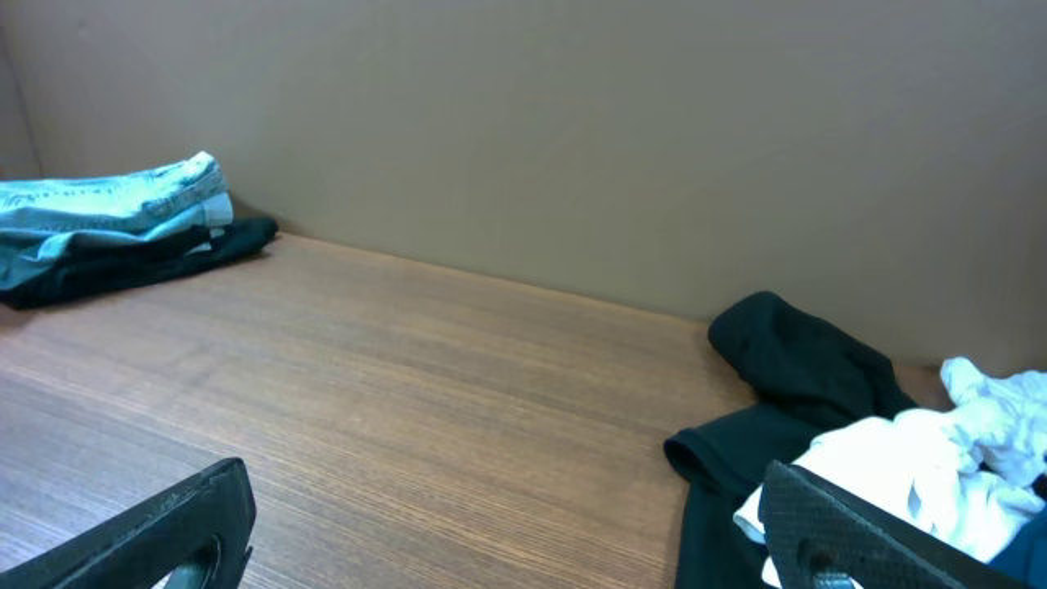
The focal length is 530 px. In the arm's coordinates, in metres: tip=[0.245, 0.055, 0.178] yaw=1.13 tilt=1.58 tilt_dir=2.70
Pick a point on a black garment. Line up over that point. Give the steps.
Black garment: at (820, 377)
Spot straight below the gripper: below the picture
Error right in the picture: about 0.264 m
Error up in the picture: about 0.300 m
Picture right, in the arm's axes = (cos(yaw), sin(yaw)) = (cos(1.13), sin(1.13)) = (0.427, 0.904)
Picture up, in the arm's axes = (-sin(yaw), cos(yaw)) = (-0.904, 0.427)
Move = error right * picture right + error up * picture up = 0.264 * (0.427, 0.904) + 0.300 * (-0.904, 0.427) = (-0.158, 0.367) m
New position = tip + move = (0.245, 0.055) + (-0.158, 0.367) = (0.087, 0.422) m
Distance to move = sqrt((-0.158)^2 + 0.367^2) = 0.400 m
Already lined up (within 0.02 m)? 0.400 >= 0.02, so no
